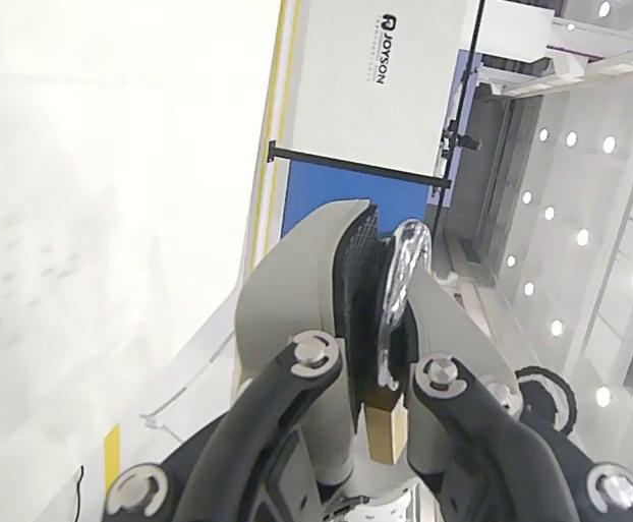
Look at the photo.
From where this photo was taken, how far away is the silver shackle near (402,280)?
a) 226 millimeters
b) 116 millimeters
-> b) 116 millimeters
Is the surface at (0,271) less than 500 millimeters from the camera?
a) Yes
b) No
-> a) Yes
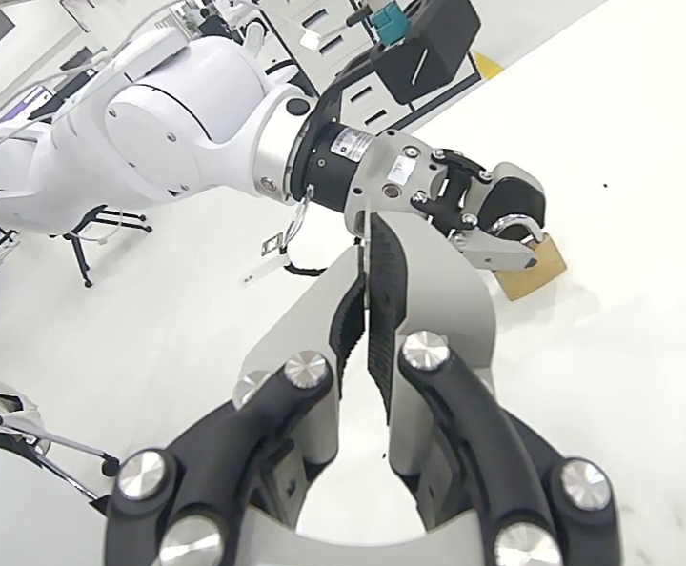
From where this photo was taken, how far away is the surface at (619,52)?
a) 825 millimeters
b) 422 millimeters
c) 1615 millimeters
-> b) 422 millimeters
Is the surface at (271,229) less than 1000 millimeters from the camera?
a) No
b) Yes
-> a) No
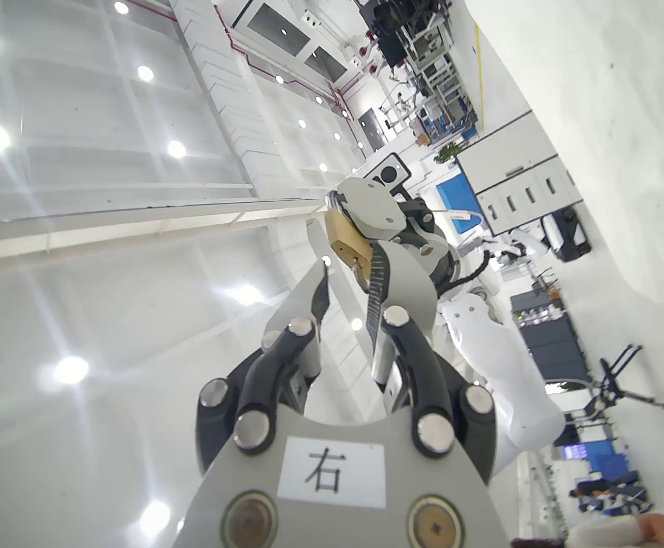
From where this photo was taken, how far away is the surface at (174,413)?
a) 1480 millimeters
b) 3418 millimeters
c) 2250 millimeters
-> c) 2250 millimeters
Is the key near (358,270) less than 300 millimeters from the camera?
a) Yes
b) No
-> a) Yes
